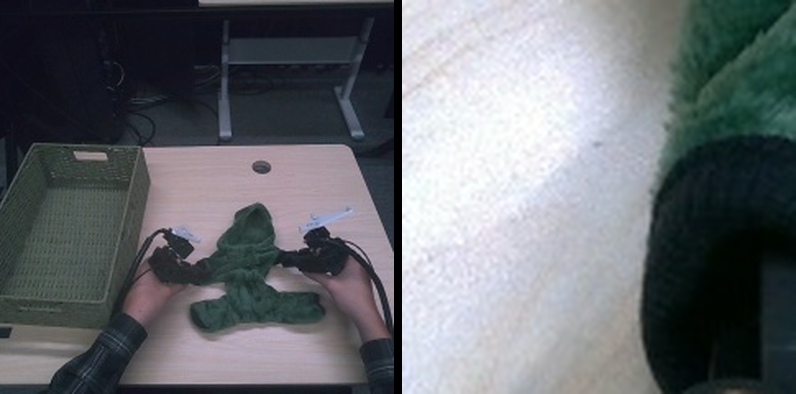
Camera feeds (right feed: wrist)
> I need the actual distance from pixel (480, 1) to the black ribbed cuff seen at (765, 224), not the on-screen one.
a) 7.0 cm
b) 4.2 cm
a)
> If you measured from the camera, would the black ribbed cuff seen at (765, 224) or pixel (480, 1) be closer?
a) pixel (480, 1)
b) the black ribbed cuff seen at (765, 224)
b)
> Is pixel (706, 246) in front of pixel (553, 23), as seen from the camera?
a) No
b) Yes
b)
> Does pixel (739, 155) appear deeper in the image than pixel (578, 227)?
a) No
b) Yes
a)
> Is pixel (458, 5) nearer than 24 cm to the camera or not?
a) No
b) Yes
b)
> Check whether the distance from the camera to pixel (695, 59) is below 6.2 cm.
a) Yes
b) No
b)
> What's the spatial distance between pixel (578, 227) and pixel (739, 155)?
a) 2.3 cm
b) 4.1 cm
c) 7.6 cm
d) 13.9 cm
b)
> Distance from pixel (553, 23) to pixel (706, 246)?
a) 6.0 cm
b) 0.9 cm
c) 1.7 cm
d) 3.2 cm
a)
